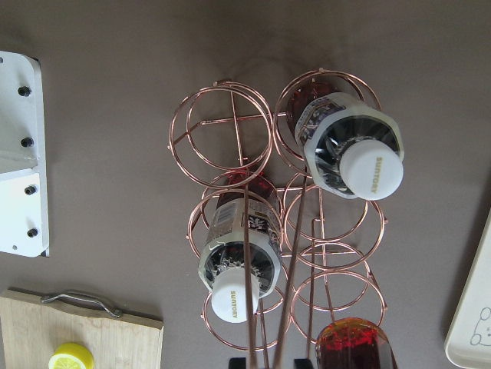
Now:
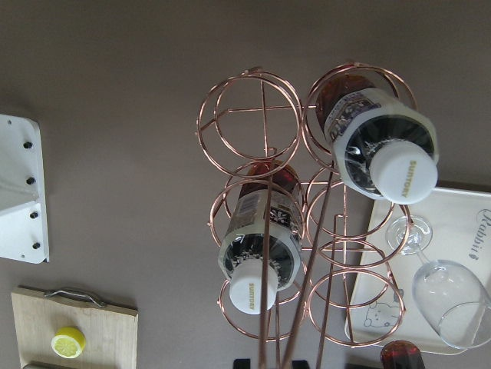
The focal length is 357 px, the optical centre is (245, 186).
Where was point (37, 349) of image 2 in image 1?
out of view
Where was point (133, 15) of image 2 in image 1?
out of view
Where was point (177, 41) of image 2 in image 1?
out of view
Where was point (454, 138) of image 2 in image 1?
out of view
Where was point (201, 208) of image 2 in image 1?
hidden
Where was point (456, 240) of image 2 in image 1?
out of view
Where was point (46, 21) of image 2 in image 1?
out of view
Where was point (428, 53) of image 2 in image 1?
out of view
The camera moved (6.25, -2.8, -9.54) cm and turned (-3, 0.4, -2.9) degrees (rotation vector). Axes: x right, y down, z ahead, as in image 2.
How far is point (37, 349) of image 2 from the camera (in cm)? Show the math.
Same point in image 1: out of view, so can't triangulate
Depth ~ 65.3 cm
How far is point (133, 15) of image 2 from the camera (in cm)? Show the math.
Same point in image 1: out of view, so can't triangulate
Depth ~ 44.3 cm
